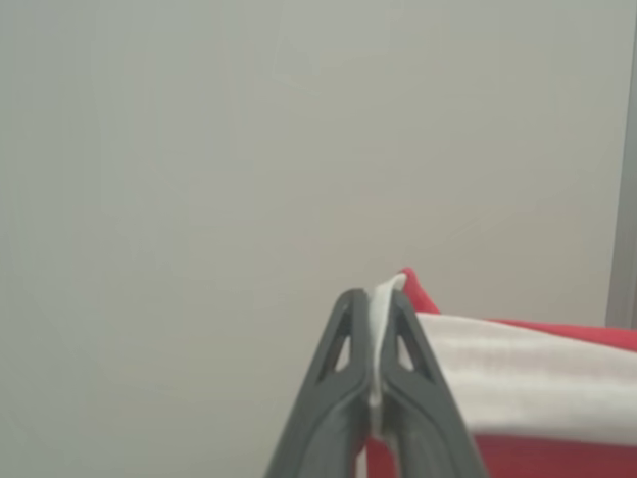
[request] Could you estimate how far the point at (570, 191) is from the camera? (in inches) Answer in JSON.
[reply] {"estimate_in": 12.5}
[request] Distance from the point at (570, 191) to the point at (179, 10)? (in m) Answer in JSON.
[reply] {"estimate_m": 0.266}
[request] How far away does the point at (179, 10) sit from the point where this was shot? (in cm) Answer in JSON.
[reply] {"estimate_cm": 30.2}
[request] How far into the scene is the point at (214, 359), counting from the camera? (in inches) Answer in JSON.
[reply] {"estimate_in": 13.2}
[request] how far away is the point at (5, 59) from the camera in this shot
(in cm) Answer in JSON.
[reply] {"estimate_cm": 30.1}
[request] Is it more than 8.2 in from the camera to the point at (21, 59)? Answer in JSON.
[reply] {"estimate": true}
